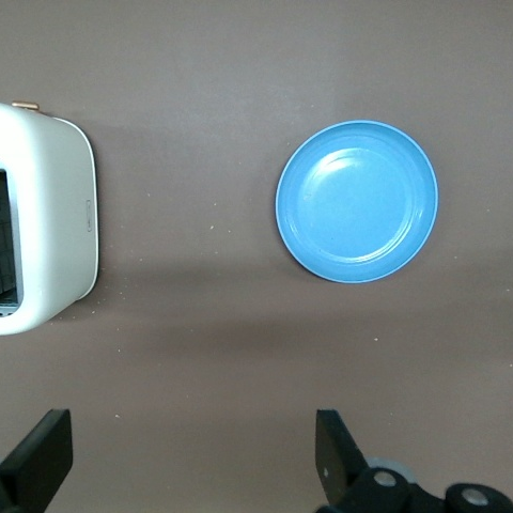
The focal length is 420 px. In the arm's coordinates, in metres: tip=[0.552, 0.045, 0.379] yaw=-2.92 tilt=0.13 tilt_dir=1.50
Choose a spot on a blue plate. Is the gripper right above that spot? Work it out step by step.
Blue plate: pixel (357, 202)
Going straight down, the gripper lands at: (224, 244)
Gap right in the picture ≈ 0.169 m
Gap up in the picture ≈ 0.053 m
Picture right, in the arm's axes = (cos(yaw), sin(yaw)) = (cos(-2.92), sin(-2.92)) = (-0.976, -0.220)
Picture up, in the arm's axes = (-sin(yaw), cos(yaw)) = (0.220, -0.976)
Move = gap right × picture right + gap up × picture up = 0.169 × (-0.976, -0.220) + 0.053 × (0.220, -0.976) = (-0.153, -0.089) m
Goal = tip + move = (0.552, 0.045) + (-0.153, -0.089) = (0.399, -0.044) m
Distance to move = √((-0.153)² + (-0.089)²) = 0.177 m
Lined up (within 0.02 m)? 0.177 ≥ 0.02, so no
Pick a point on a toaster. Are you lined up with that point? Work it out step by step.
Toaster: pixel (48, 214)
Going straight down, the gripper lands at: (224, 244)
Gap right in the picture ≈ -0.163 m
Gap up in the picture ≈ 0.057 m
Picture right, in the arm's axes = (cos(yaw), sin(yaw)) = (cos(-2.92), sin(-2.92)) = (-0.976, -0.220)
Picture up, in the arm's axes = (-sin(yaw), cos(yaw)) = (0.220, -0.976)
Move = gap right × picture right + gap up × picture up = -0.163 × (-0.976, -0.220) + 0.057 × (0.220, -0.976) = (0.172, -0.020) m
Goal = tip + move = (0.552, 0.045) + (0.172, -0.020) = (0.724, 0.025) m
Distance to move = √(0.172² + (-0.020)²) = 0.173 m
Lined up (within 0.02 m)? 0.173 ≥ 0.02, so no
